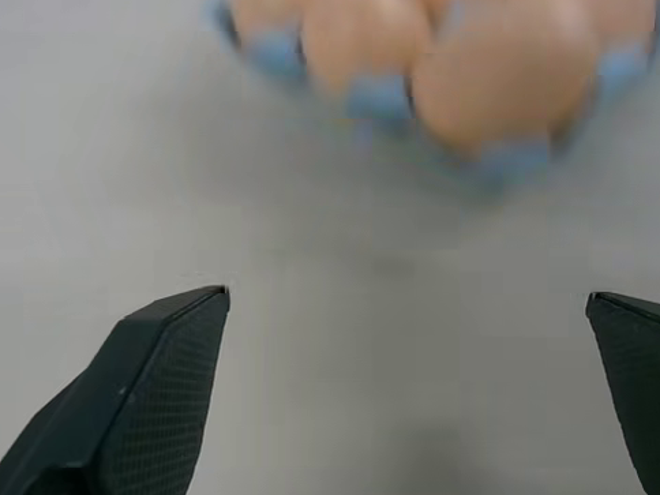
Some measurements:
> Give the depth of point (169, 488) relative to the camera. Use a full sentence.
From the lens, point (169, 488) is about 2.9 inches away.
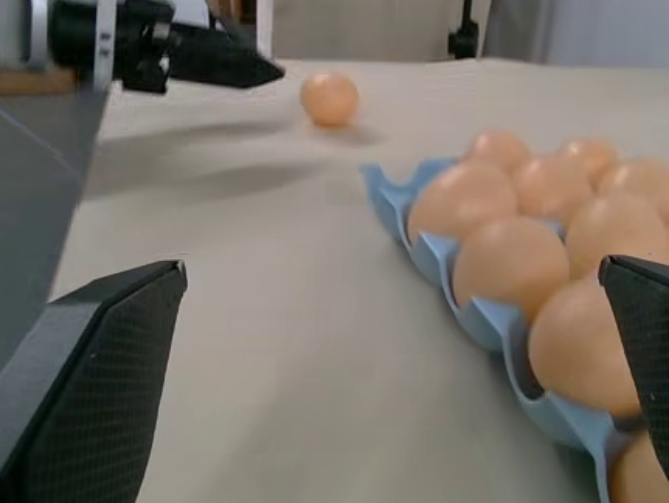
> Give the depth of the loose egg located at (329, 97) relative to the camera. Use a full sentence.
From the lens, the loose egg located at (329, 97) is about 17.1 inches away.
